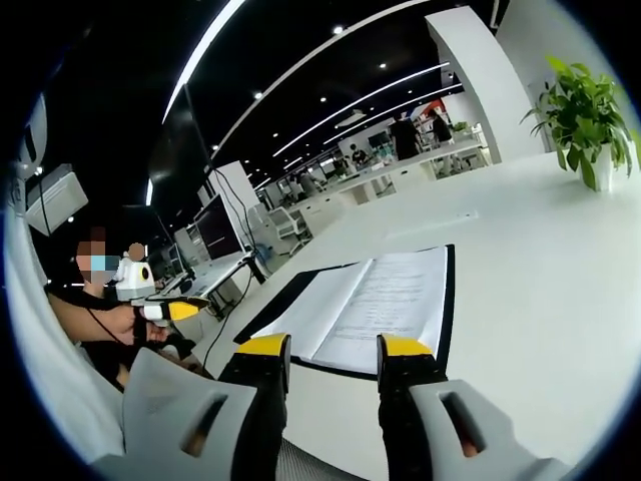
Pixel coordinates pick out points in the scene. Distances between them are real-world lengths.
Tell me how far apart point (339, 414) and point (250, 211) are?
4.334 metres

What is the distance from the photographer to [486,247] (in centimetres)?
33.7

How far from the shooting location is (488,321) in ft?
0.675

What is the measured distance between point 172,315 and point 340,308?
0.298m

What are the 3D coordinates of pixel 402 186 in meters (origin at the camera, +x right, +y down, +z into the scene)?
(0.865, -0.694, 2.364)

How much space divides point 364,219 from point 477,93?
7.792ft

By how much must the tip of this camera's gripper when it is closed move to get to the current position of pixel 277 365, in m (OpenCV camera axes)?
(-0.024, -0.016, -0.055)

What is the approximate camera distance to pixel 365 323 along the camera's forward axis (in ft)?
1.036

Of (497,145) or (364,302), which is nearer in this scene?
(364,302)

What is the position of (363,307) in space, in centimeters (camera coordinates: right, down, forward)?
(5.8, 10.8, 35.5)

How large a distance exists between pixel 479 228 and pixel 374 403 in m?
0.426

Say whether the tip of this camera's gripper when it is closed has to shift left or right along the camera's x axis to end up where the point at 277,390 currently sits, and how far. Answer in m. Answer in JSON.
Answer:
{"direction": "left", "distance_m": 0.022}

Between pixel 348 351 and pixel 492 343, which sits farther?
pixel 348 351

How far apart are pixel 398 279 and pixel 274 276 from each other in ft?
1.781

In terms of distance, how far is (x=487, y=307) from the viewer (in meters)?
0.225

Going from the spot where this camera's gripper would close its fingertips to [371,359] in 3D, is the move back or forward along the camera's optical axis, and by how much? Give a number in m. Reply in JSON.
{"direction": "forward", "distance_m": 0.118}

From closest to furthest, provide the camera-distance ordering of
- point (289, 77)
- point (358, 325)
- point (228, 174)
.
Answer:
1. point (358, 325)
2. point (289, 77)
3. point (228, 174)

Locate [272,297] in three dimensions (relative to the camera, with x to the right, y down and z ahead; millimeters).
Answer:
(-175, 161, 623)

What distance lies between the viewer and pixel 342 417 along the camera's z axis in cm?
18.8

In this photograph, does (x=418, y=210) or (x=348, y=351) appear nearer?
(x=348, y=351)

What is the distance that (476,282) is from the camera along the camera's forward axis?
0.279 metres

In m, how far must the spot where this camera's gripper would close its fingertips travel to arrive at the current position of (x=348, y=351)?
0.177

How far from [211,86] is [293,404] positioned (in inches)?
131.55

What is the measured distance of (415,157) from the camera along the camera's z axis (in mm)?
2726

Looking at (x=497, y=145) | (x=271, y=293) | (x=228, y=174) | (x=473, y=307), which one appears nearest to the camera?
(x=473, y=307)

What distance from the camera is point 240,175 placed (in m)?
4.671

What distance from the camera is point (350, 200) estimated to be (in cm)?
306.4
